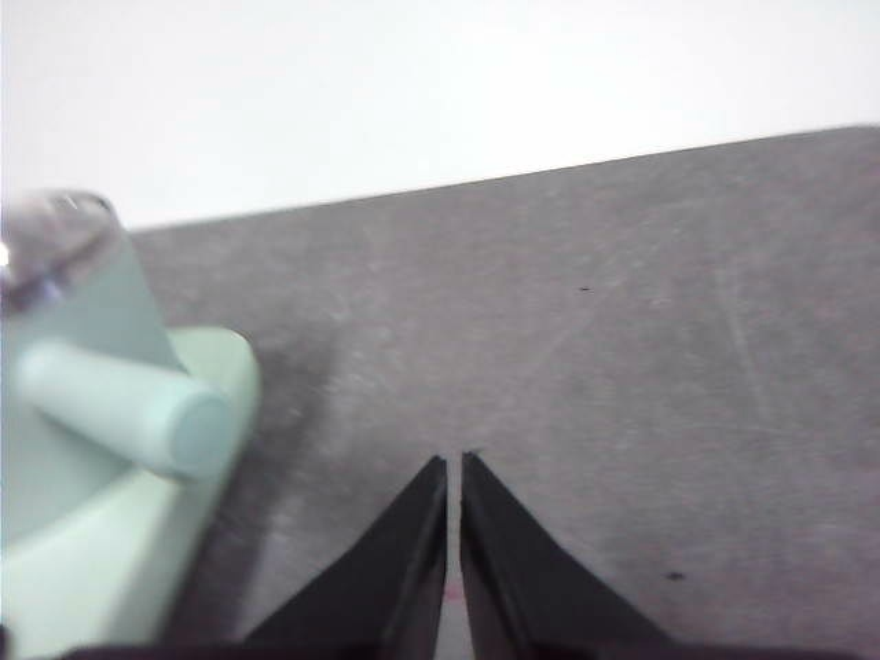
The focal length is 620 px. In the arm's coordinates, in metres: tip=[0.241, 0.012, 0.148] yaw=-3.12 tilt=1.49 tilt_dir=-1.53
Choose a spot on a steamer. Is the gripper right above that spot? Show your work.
Steamer: at (69, 332)
Where the gripper would land: below the image
Error right in the image ≈ -0.145 m
Error up in the image ≈ 0.112 m
Image right, in the arm's axes = (cos(yaw), sin(yaw)) = (cos(-3.12), sin(-3.12)) = (-1.000, -0.022)
Image up, in the arm's axes = (-sin(yaw), cos(yaw)) = (0.022, -1.000)
Move = error right * image right + error up * image up = -0.145 * (-1.000, -0.022) + 0.112 * (0.022, -1.000) = (0.147, -0.109) m
Target = tip + move = (0.241, 0.012) + (0.147, -0.109) = (0.388, -0.097) m
Length of the move = sqrt(0.147^2 + (-0.109)^2) = 0.183 m
Lined up (within 0.02 m)? 0.183 >= 0.02, so no
